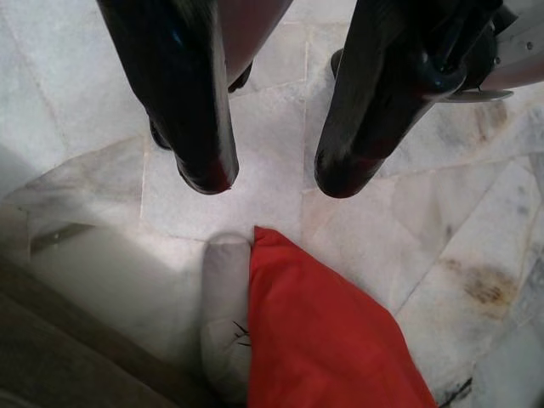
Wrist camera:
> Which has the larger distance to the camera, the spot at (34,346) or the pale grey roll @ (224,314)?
The pale grey roll @ (224,314).
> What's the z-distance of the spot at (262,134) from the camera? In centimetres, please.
Approx. 62.1 cm.
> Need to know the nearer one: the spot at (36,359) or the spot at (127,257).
The spot at (36,359).
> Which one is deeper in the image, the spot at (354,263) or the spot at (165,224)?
The spot at (354,263).
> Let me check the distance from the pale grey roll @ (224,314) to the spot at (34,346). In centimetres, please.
Approx. 28.9 cm.
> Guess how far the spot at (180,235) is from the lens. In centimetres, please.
Approx. 59.8 cm.
